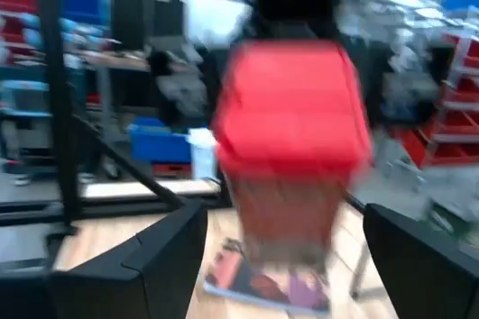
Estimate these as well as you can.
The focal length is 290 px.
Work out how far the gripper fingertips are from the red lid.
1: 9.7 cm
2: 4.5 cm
2
